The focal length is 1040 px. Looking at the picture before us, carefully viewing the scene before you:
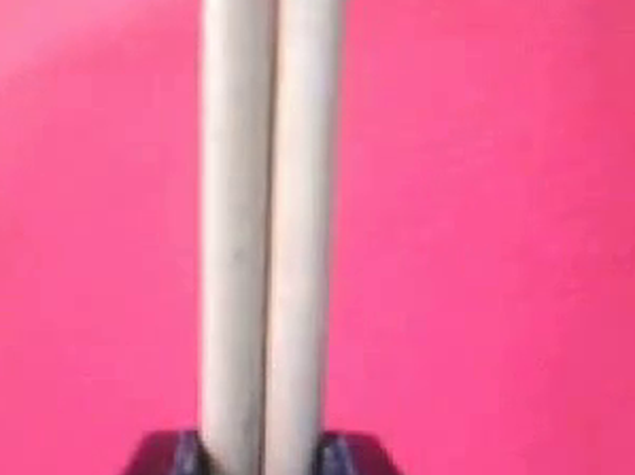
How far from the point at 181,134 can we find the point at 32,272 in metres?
0.039

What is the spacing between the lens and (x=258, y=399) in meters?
0.104

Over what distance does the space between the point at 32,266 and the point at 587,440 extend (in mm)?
96

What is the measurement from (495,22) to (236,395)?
73 millimetres

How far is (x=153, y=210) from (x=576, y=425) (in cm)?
7.6

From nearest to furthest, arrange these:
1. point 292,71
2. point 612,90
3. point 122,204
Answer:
point 292,71
point 612,90
point 122,204

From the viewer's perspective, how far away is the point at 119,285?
176mm

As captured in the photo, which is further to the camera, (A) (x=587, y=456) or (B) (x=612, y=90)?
(A) (x=587, y=456)

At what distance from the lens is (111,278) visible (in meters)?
0.176

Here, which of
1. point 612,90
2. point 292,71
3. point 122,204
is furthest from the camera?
point 122,204

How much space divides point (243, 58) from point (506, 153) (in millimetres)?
72

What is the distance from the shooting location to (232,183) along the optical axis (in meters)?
0.096

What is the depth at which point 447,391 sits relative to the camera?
0.173 meters

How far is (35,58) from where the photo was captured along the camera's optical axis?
16.1 centimetres

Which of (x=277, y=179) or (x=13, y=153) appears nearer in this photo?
(x=277, y=179)

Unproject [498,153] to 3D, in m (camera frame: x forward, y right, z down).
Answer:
(0.156, 0.027, -0.012)

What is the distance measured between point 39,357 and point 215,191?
10.0cm

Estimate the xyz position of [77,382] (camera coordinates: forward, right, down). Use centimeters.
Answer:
(18.6, -4.3, 2.6)

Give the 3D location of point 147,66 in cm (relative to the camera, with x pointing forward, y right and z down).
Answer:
(15.9, -2.6, -2.6)

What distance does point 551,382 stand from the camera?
169 mm

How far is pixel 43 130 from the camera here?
0.545 feet

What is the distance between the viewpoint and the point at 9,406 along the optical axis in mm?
190

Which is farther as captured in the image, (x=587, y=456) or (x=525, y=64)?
(x=587, y=456)
